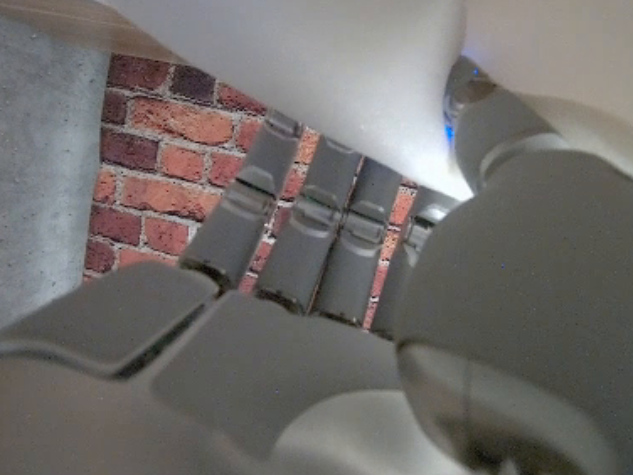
Could you figure out which of the point at 172,90 and the point at 71,4 is farther away?
the point at 172,90
Range to the point at 74,142 (cm)? A rough figure will do. Don't use digits.
eighty-five centimetres
Compute the depth of the point at 111,204 in camera coordinates. (in cm) A rough figure will do. Don't use digits.
seventy-nine centimetres
what depth is the point at 76,31 at
(in cm) A rough figure will do. Don't use digits.
sixty-six centimetres
Is the point at 186,177 less than 42 centimetres away from where the picture was taken? (Y/N)
N
Say how far the point at 113,189 is from the point at 71,4. (in cm) A rough figure will do. Don't use digits.
thirty-three centimetres
